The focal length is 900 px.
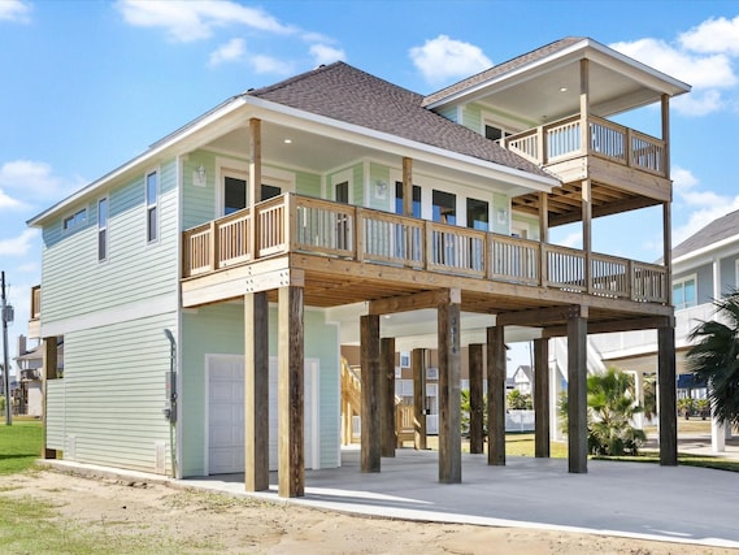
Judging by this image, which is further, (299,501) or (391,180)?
(391,180)

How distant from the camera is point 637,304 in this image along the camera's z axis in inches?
867

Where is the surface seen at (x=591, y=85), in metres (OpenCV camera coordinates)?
(5.77, -4.99, 23.41)

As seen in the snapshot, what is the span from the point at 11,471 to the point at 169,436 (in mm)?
6055

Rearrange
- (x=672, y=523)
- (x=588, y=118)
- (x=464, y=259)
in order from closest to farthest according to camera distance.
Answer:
(x=672, y=523) → (x=464, y=259) → (x=588, y=118)

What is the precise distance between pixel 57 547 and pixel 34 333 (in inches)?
631

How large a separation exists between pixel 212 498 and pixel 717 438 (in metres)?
18.5

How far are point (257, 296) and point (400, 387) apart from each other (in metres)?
43.8

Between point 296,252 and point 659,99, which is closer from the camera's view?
point 296,252

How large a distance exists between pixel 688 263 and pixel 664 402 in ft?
30.4

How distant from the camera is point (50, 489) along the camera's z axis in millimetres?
17956

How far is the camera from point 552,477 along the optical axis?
61.2ft

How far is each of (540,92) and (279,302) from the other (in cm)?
1165

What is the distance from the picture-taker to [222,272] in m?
16.7

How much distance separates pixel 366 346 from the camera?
19.6 m

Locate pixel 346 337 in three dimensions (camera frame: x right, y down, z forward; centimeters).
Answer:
(-71, 181, 2723)

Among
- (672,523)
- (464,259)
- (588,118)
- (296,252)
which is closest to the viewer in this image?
(672,523)

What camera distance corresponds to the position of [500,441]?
2153 cm

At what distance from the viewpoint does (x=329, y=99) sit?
1845 centimetres

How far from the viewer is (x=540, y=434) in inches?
967

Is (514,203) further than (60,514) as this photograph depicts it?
Yes

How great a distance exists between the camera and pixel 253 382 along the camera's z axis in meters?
15.2

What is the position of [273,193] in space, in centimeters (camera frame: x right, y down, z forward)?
(-215, -189, 2012)
